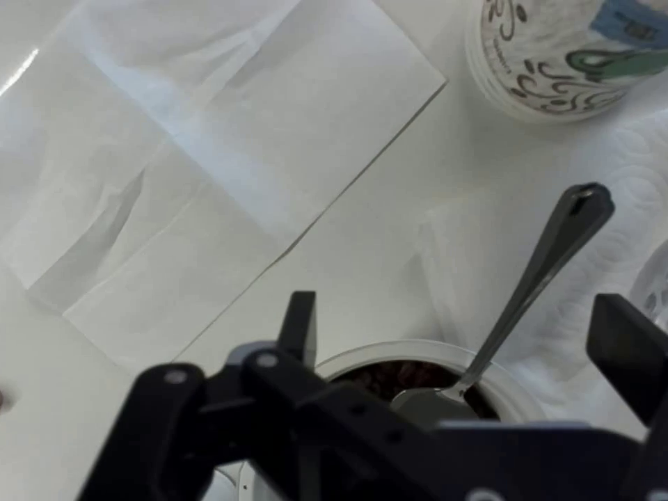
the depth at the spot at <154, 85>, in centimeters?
26.4 centimeters
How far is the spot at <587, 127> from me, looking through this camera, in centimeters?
26.2 centimeters
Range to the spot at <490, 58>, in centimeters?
23.6 centimeters
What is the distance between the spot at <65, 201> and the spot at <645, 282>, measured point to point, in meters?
0.312 meters
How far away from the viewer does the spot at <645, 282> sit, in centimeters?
27.1 centimeters
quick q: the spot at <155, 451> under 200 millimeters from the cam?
Yes
